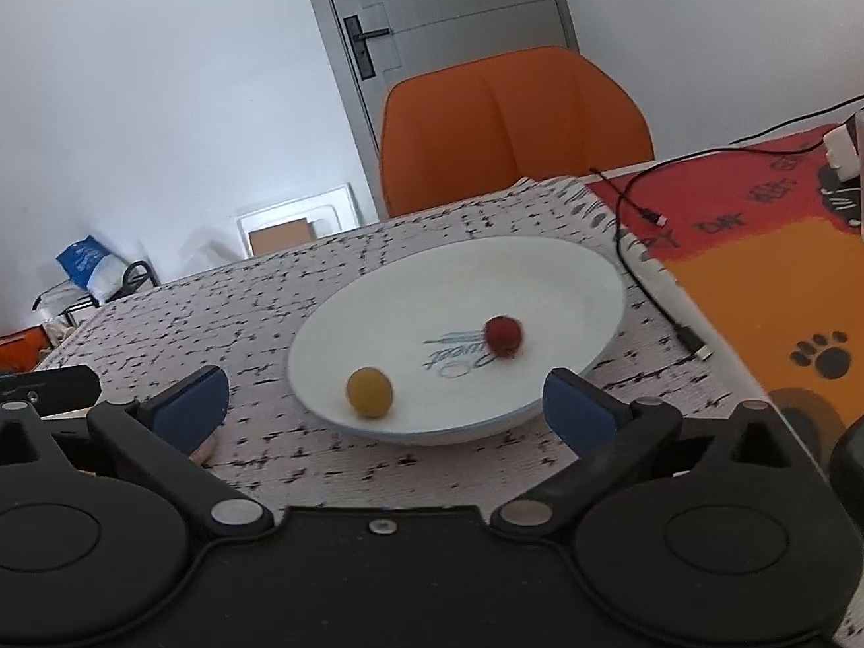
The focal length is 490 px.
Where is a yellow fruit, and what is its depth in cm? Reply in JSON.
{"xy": [370, 393], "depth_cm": 25.8}
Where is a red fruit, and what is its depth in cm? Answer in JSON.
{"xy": [502, 333], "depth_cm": 27.7}
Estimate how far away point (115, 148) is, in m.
1.793
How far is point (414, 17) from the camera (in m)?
1.601
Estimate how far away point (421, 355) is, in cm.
31.5
